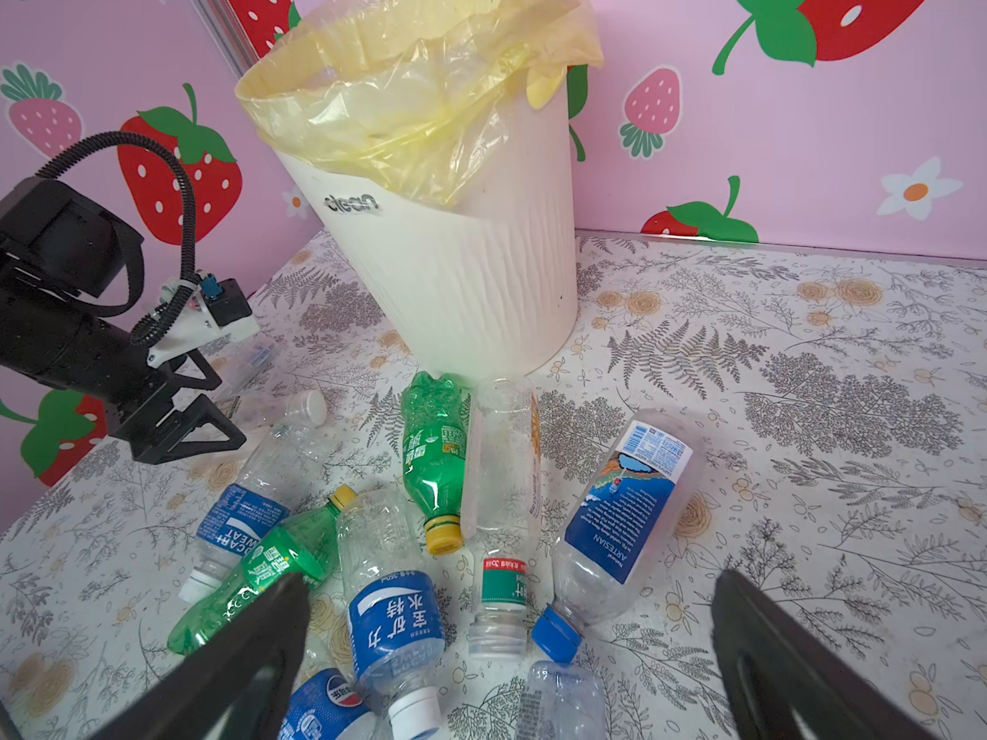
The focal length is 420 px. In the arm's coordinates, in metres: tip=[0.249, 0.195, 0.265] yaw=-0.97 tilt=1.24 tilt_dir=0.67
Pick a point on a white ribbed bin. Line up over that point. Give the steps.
White ribbed bin: at (466, 273)
Where the gripper would land: (589, 720)
Offset right in the image ≈ -0.053 m
Offset up in the image ≈ 0.261 m
Image right, in the arm's axes = (cos(yaw), sin(yaw)) = (cos(-0.97), sin(-0.97)) = (0.565, -0.825)
Image up, in the arm's axes = (-sin(yaw), cos(yaw)) = (0.825, 0.565)
Move = offset right * image right + offset up * image up = -0.053 * (0.565, -0.825) + 0.261 * (0.825, 0.565) = (0.185, 0.191) m
New position = tip + move = (0.249, 0.195) + (0.185, 0.191) = (0.434, 0.386) m
Distance to move = sqrt(0.185^2 + 0.191^2) = 0.266 m
Lined up to begin with (within 0.02 m)? 0.266 >= 0.02, so no
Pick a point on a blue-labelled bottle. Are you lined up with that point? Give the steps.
Blue-labelled bottle: at (610, 546)
Where the gripper would land: (589, 720)
Offset right in the image ≈ 0.029 m
Offset up in the image ≈ 0.078 m
Image right, in the arm's axes = (cos(yaw), sin(yaw)) = (cos(-0.97), sin(-0.97)) = (0.565, -0.825)
Image up, in the arm's axes = (-sin(yaw), cos(yaw)) = (0.825, 0.565)
Move = offset right * image right + offset up * image up = 0.029 * (0.565, -0.825) + 0.078 * (0.825, 0.565) = (0.081, 0.020) m
New position = tip + move = (0.249, 0.195) + (0.081, 0.020) = (0.330, 0.215) m
Distance to move = sqrt(0.081^2 + 0.020^2) = 0.083 m
Lined up (within 0.02 m)? 0.083 >= 0.02, so no
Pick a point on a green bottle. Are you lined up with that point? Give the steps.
Green bottle: at (433, 448)
Where the gripper would land: (589, 720)
Offset right in the image ≈ -0.107 m
Offset up in the image ≈ 0.171 m
Image right, in the arm's axes = (cos(yaw), sin(yaw)) = (cos(-0.97), sin(-0.97)) = (0.565, -0.825)
Image up, in the arm's axes = (-sin(yaw), cos(yaw)) = (0.825, 0.565)
Move = offset right * image right + offset up * image up = -0.107 * (0.565, -0.825) + 0.171 * (0.825, 0.565) = (0.081, 0.185) m
New position = tip + move = (0.249, 0.195) + (0.081, 0.185) = (0.330, 0.380) m
Distance to move = sqrt(0.081^2 + 0.185^2) = 0.202 m
Lined up (within 0.02 m)? 0.202 >= 0.02, so no
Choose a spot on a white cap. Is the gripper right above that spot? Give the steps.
White cap: at (203, 584)
Where the gripper would land: (589, 720)
Offset right in the image ≈ -0.307 m
Offset up in the image ≈ 0.089 m
Image right, in the arm's axes = (cos(yaw), sin(yaw)) = (cos(-0.97), sin(-0.97)) = (0.565, -0.825)
Image up, in the arm's axes = (-sin(yaw), cos(yaw)) = (0.825, 0.565)
Move = offset right * image right + offset up * image up = -0.307 * (0.565, -0.825) + 0.089 * (0.825, 0.565) = (-0.100, 0.304) m
New position = tip + move = (0.249, 0.195) + (-0.100, 0.304) = (0.149, 0.499) m
Distance to move = sqrt((-0.100)^2 + 0.304^2) = 0.320 m
Lined up (within 0.02 m)? 0.320 >= 0.02, so no
